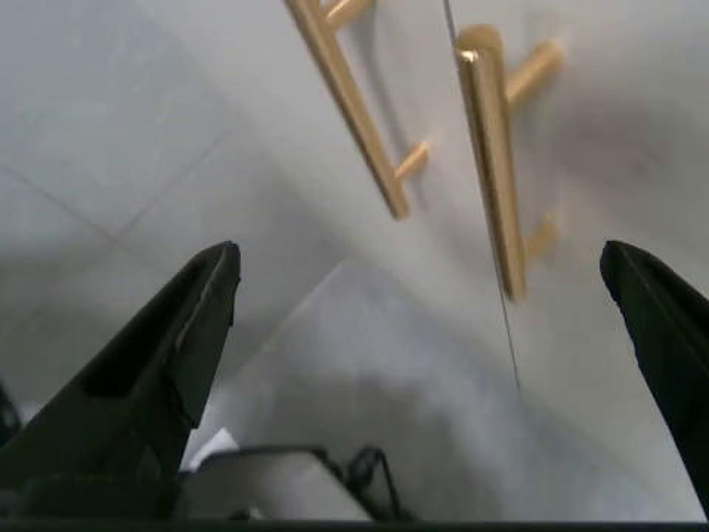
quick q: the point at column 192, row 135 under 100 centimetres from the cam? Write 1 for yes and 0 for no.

1

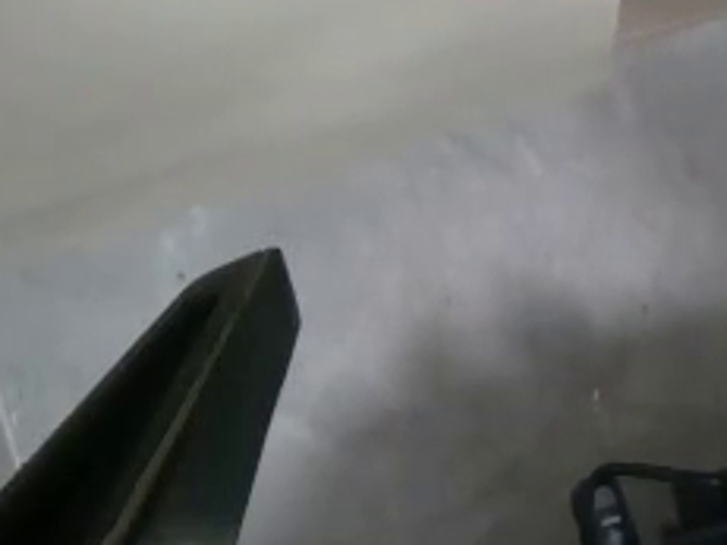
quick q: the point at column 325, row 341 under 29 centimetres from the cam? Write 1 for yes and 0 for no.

0

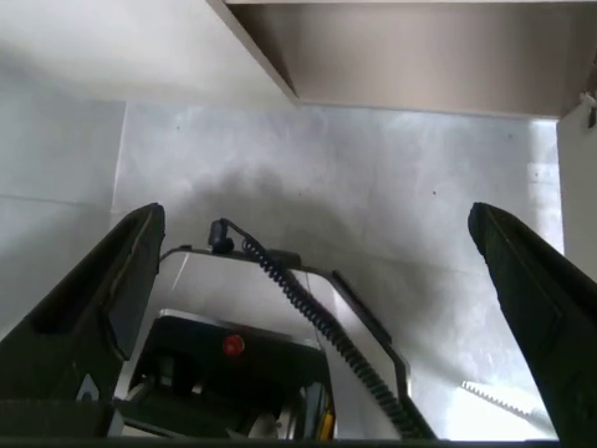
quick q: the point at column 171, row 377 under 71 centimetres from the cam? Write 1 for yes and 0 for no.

1

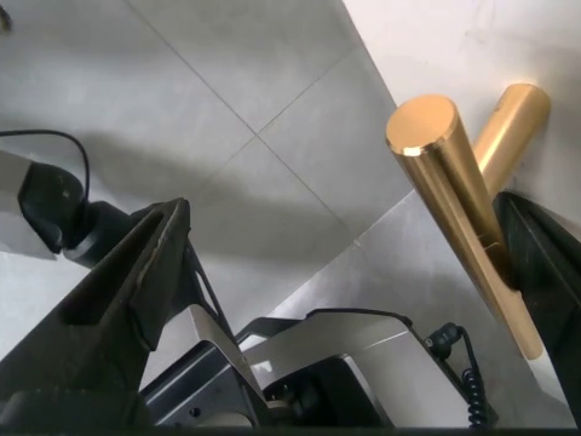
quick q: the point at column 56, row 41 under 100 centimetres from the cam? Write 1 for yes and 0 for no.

1

